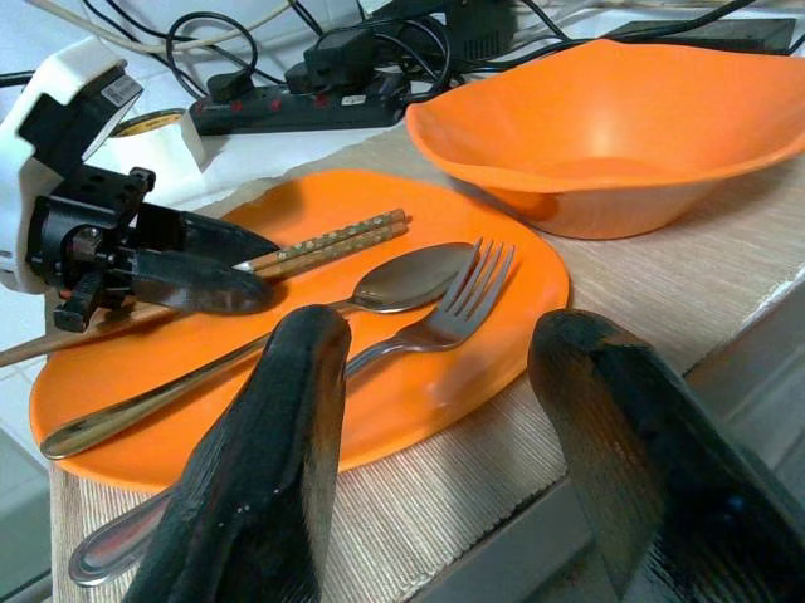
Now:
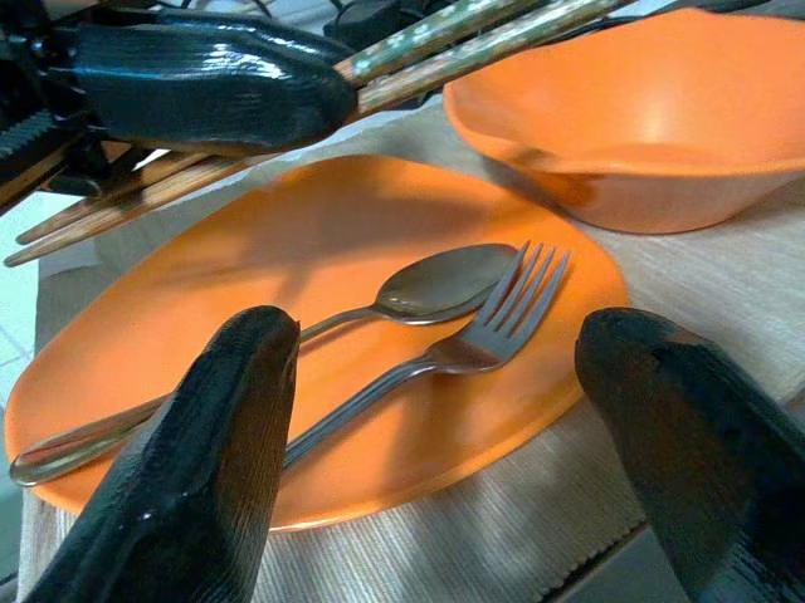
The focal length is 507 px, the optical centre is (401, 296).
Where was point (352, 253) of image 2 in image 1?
[334, 256]
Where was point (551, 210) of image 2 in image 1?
[510, 214]
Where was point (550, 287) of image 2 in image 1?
[501, 276]
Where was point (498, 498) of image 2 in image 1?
[459, 451]
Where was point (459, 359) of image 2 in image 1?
[425, 339]
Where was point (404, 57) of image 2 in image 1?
moved
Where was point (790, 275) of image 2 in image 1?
[710, 264]
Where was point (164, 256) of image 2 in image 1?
hidden
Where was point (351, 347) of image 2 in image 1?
hidden
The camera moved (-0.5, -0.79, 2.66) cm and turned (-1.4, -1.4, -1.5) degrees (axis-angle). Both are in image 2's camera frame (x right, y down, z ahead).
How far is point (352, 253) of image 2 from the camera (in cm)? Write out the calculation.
In image 1: (334, 256)
Lens distortion: small
Without the rotation = (334, 256) rotated by (1.4, 1.4, 1.5) degrees = (348, 242)
Disparity in y = 242 - 253 = -11 px
Pixels from centre = 242 - 296 = -54 px
Depth = (focal length * move down - pixels from centre * move ahead) / disparity = (507 * (-0.79) - (-54) * 2.66) / (-11) = (-400.53 - (-143.64)) / (-11) = -256.89 / (-11) = 23.4 cm
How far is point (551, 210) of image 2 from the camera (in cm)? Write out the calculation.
In image 1: (510, 214)
Lens distortion: small
Without the rotation = (510, 214) rotated by (1.4, 1.4, 1.5) degrees = (526, 204)
Disparity in x = 526 - 551 = -25 px
Pixels from centre = 526 - 401 = 125 px
Depth = (focal length * move right - pixels from centre * move ahead) / disparity = (507 * (-0.5) - 125 * 2.66) / (-25) = (-253.5 - 332.5) / (-25) = -586 / (-25) = 23.4 cm
